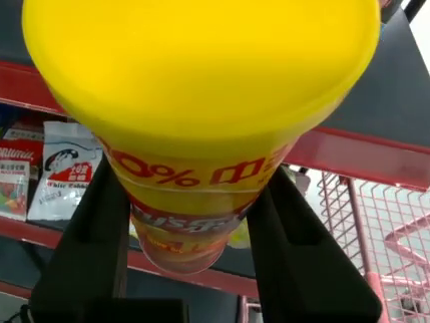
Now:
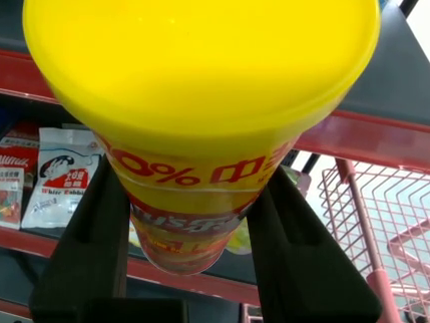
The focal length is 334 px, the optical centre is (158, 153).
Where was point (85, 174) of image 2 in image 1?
[89, 168]
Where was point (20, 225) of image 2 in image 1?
[26, 217]
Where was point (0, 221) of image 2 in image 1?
[7, 213]
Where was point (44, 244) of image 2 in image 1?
[49, 235]
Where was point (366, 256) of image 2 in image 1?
[361, 254]
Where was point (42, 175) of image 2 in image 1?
[47, 168]
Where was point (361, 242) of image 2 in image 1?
[357, 240]
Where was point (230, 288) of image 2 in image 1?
[229, 281]
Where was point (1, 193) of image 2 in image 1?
[7, 185]
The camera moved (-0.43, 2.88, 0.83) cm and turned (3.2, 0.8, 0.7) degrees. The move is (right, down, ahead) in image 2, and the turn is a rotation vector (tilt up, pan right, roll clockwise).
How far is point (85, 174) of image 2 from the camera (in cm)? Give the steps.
Same point in image 1: (89, 168)
Lens distortion: small
Without the rotation = (89, 168) rotated by (-3.2, -0.8, -0.7) degrees = (84, 188)
Disparity in y = 188 - 174 = 14 px
Pixels from centre = 188 - 153 = 35 px
Depth = (focal length * move down - pixels from centre * move ahead) / disparity = (334 * 2.88 - 35 * 0.83) / 14 = (961.92 - 29.05) / 14 = 932.87 / 14 = 66.6 cm
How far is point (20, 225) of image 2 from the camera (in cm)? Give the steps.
Same point in image 1: (26, 217)
Lens distortion: small
Without the rotation = (26, 217) rotated by (-3.2, -0.8, -0.7) degrees = (20, 239)
Disparity in y = 239 - 225 = 14 px
Pixels from centre = 239 - 153 = 86 px
Depth = (focal length * move down - pixels from centre * move ahead) / disparity = (334 * 2.88 - 86 * 0.83) / 14 = (961.92 - 71.38) / 14 = 890.54 / 14 = 63.6 cm
